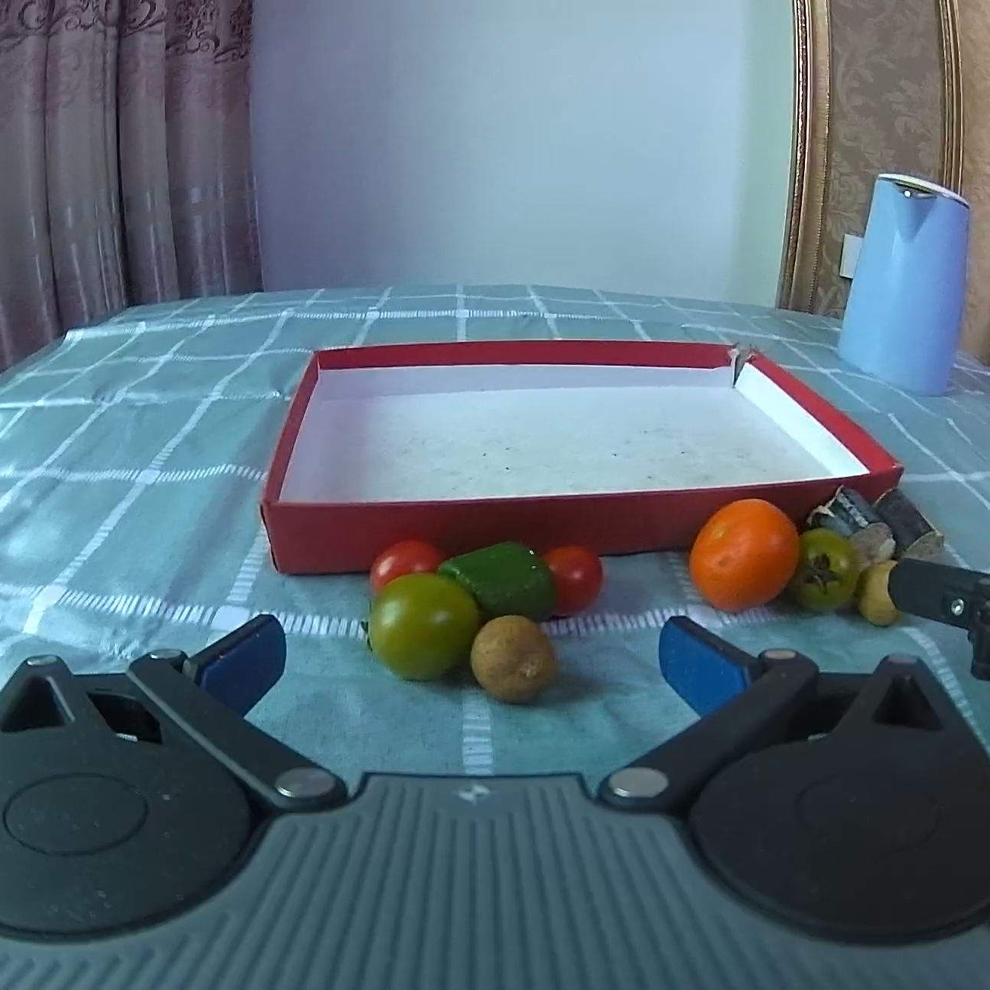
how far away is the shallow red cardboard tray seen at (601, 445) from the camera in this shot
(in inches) roughly 12.6 in
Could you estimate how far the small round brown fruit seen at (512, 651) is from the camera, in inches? roughly 6.2 in
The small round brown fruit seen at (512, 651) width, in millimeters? roughly 24 mm
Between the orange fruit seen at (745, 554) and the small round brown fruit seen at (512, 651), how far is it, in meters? roughly 0.097 m
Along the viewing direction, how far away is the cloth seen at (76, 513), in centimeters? roughly 24.5 cm
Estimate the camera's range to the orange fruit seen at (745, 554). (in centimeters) roughly 19.1 cm
